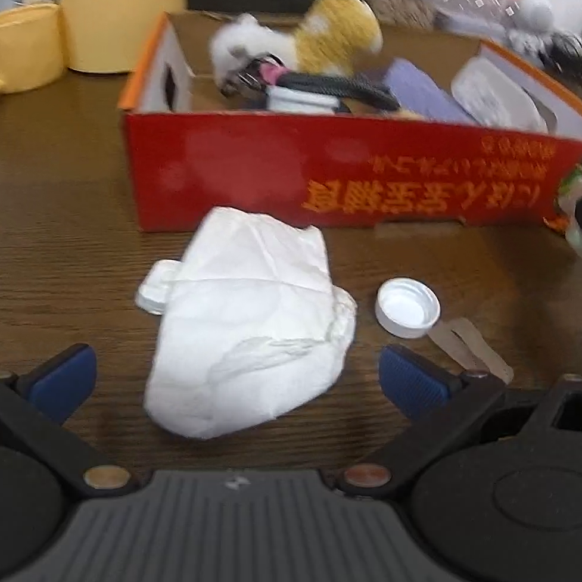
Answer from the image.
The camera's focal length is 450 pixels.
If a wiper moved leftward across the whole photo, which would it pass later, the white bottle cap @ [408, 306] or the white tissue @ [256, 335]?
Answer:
the white tissue
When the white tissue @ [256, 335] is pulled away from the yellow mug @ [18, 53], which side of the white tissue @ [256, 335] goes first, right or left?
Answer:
right
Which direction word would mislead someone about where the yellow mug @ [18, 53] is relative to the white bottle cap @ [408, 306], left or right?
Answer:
right
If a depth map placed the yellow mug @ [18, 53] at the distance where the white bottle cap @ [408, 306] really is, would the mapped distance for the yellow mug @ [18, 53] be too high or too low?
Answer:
too low
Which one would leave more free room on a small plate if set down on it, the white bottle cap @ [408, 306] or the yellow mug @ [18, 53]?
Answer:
the white bottle cap
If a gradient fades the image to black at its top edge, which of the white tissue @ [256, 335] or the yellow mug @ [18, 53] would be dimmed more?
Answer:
the yellow mug
